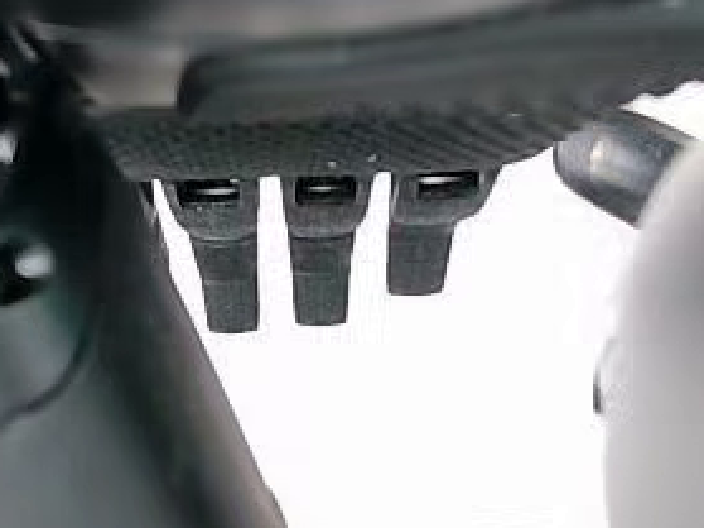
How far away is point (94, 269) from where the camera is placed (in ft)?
0.187

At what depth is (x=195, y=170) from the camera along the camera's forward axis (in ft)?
0.290

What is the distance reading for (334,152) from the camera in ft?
0.305

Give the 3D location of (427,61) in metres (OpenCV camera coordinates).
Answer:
(0.005, -0.015, 0.062)

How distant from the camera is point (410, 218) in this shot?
151mm

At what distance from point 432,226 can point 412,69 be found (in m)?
0.092

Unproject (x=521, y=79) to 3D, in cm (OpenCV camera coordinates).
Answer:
(1.3, -1.4, 6.6)

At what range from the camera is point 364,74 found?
0.063m

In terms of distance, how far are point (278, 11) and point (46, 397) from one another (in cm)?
3.2

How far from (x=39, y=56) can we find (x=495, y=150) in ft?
0.168

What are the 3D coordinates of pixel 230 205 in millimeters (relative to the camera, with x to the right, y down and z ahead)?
(-21, -10, 134)

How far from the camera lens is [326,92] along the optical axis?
2.53 inches

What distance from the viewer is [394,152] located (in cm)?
9.1

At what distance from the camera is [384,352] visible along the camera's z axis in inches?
25.10

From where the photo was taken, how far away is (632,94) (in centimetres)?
7.1
